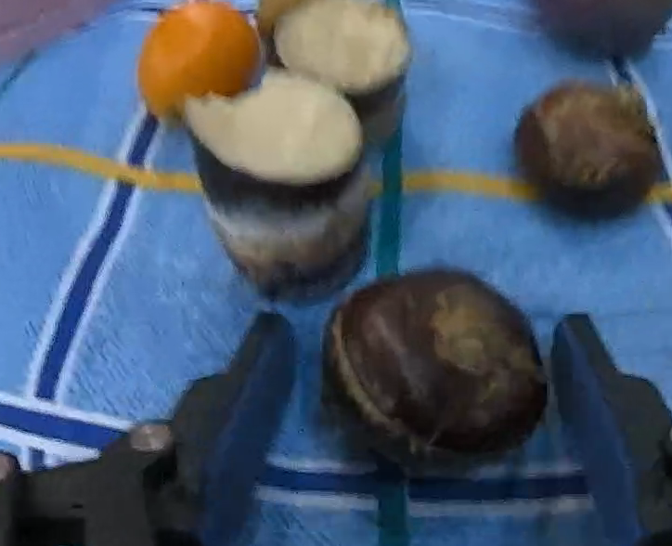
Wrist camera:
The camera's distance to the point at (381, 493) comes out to 0.11 m.
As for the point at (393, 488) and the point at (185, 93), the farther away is the point at (185, 93).
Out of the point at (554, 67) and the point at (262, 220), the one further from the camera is the point at (554, 67).
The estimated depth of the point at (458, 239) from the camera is 0.14 m.
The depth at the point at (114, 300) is 0.13 m.
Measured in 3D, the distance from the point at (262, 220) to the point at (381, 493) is 0.06 m.
